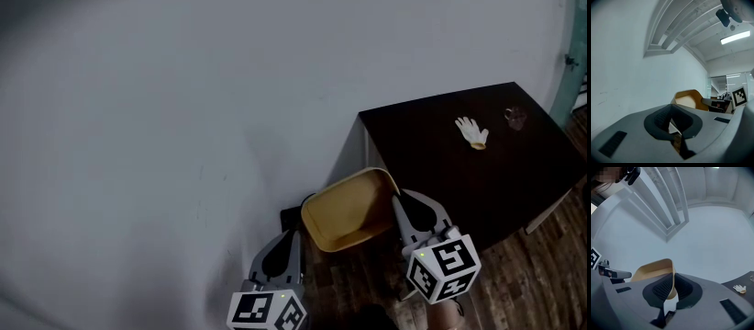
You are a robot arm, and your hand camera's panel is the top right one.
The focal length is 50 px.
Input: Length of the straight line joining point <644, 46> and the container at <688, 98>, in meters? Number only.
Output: 0.773
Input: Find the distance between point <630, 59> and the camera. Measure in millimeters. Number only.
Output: 625
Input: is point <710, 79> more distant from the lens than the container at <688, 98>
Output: yes
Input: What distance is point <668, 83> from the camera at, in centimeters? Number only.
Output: 102.2
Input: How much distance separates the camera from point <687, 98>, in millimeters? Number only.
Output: 221
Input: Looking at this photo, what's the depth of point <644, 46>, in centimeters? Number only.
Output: 50.3
